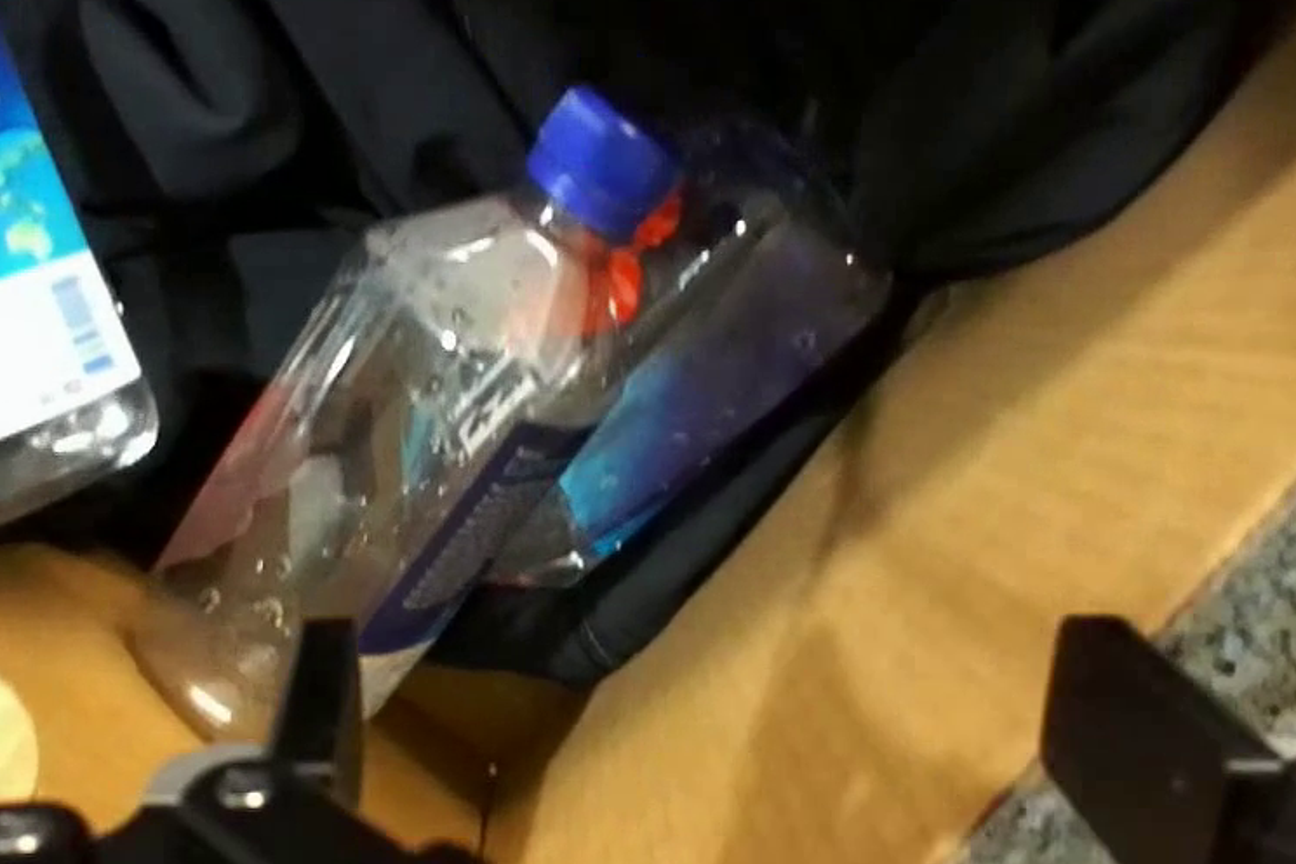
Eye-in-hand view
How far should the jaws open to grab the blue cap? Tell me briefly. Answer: 31 mm or so.
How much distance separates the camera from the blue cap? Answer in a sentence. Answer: Its depth is about 287 mm.
